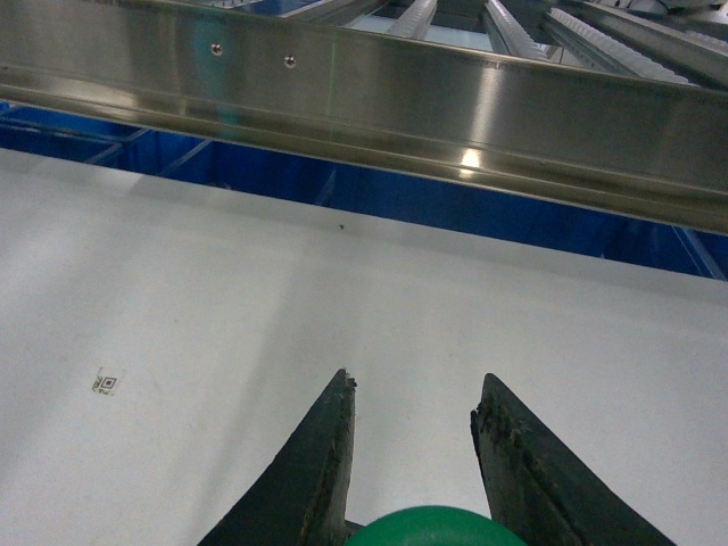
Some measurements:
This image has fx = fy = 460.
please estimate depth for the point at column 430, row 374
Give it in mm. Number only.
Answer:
340
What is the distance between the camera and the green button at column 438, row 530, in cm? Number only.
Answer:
6.1
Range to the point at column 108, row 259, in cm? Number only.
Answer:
39.0
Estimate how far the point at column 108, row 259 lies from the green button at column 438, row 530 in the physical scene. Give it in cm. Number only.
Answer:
40.7
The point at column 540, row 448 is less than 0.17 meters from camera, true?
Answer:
Yep.
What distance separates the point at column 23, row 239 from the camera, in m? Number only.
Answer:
0.399
